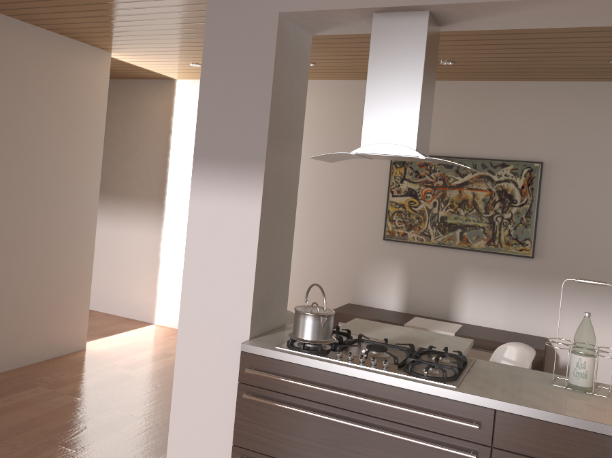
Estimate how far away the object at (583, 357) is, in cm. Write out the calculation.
Edge pixels: (587, 312), (579, 390)
Real size: about 32.5 cm
Apparent size = sqrt((587 - 579)^2 + (390 - 312)^2) = 78 px
Focal length: about 600 px
Depth = focal length * real size / apparent size = 600 * 32.5 / 78 = 250.0 cm
